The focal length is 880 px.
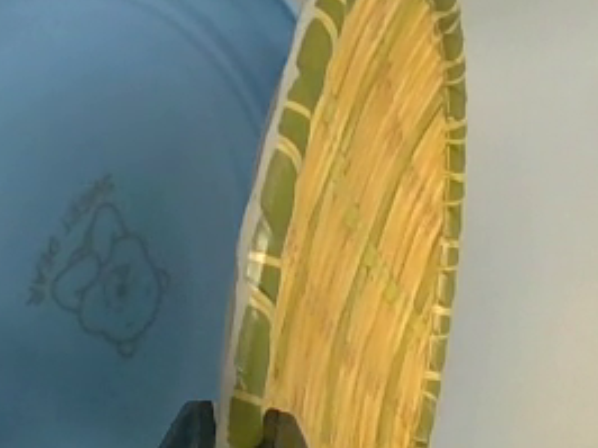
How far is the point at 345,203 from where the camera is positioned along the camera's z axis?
192 millimetres

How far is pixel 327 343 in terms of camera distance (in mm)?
190

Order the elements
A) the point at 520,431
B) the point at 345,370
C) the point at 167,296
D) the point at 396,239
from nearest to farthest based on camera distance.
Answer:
the point at 345,370 → the point at 396,239 → the point at 167,296 → the point at 520,431

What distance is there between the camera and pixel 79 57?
0.749 ft

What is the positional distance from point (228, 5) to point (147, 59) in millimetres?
31

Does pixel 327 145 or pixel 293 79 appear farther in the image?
pixel 327 145

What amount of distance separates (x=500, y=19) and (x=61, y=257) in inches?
7.44

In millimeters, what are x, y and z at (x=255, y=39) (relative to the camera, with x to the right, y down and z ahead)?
(-13, -54, 268)

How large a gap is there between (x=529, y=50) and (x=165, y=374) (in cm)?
18.1

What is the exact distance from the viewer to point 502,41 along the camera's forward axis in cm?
33.7

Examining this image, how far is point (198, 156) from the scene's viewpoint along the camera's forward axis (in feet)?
0.867

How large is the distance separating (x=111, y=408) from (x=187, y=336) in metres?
0.034

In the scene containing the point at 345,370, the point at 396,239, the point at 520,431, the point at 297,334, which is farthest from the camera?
the point at 520,431

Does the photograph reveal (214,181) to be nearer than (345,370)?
No

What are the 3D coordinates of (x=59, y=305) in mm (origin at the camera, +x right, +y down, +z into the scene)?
(-62, 21, 227)

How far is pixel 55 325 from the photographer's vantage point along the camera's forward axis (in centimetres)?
22.6

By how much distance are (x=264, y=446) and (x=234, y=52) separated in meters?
0.168

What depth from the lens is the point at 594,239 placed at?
1.003ft

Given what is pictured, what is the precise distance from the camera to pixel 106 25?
0.232 m

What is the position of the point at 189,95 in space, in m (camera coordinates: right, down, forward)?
(-0.032, -0.036, 0.259)

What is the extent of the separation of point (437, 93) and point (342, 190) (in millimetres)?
59

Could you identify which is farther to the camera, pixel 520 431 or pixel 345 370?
pixel 520 431

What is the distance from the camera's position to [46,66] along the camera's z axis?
0.724 ft
